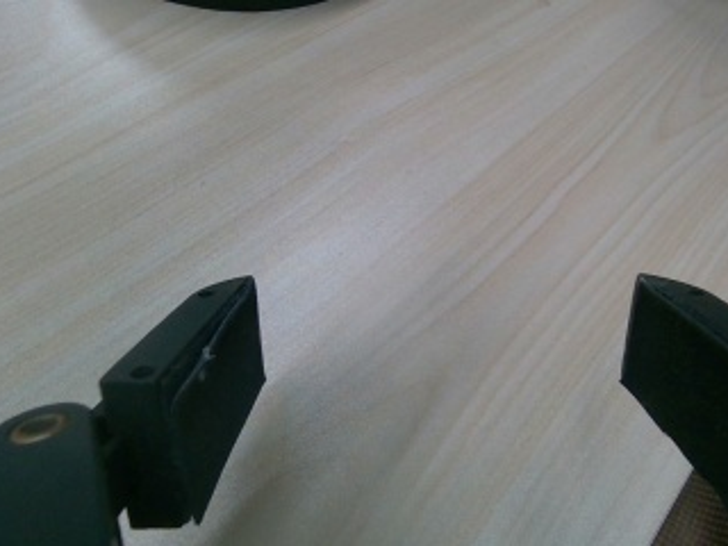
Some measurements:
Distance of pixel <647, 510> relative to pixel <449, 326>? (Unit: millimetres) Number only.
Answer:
75
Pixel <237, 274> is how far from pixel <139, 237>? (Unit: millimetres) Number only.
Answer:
30
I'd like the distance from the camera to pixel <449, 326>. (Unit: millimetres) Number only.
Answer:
146
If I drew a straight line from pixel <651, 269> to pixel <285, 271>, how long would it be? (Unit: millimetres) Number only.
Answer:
124
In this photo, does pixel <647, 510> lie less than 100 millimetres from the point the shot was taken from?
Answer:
no
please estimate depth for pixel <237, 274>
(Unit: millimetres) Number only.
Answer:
144
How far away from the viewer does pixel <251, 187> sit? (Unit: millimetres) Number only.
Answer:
157
